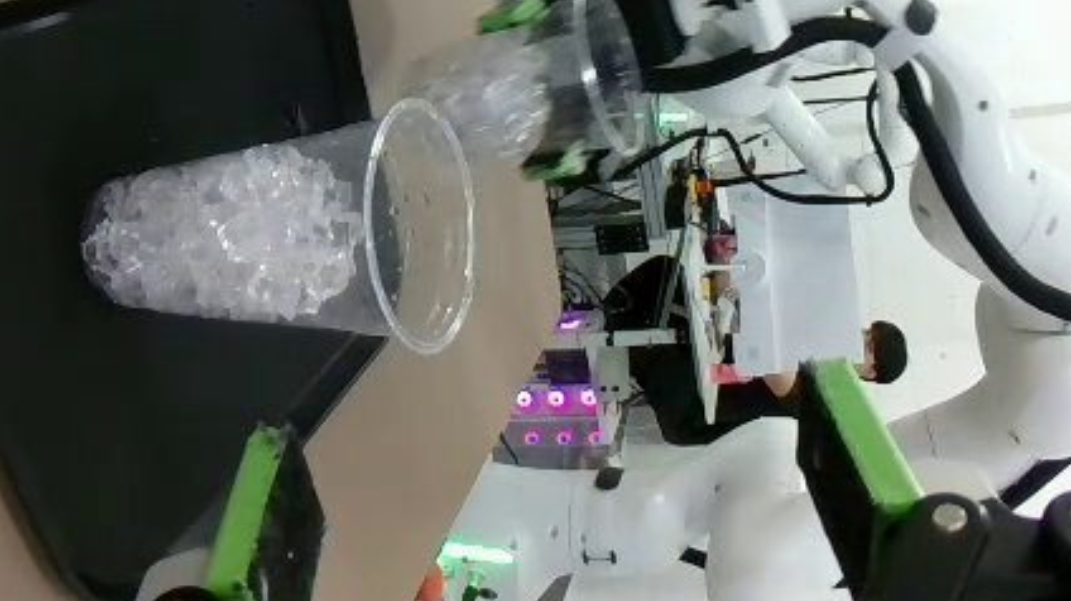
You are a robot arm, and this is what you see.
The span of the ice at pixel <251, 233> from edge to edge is 0.061 m.
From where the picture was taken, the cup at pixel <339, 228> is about 0.294 m away.
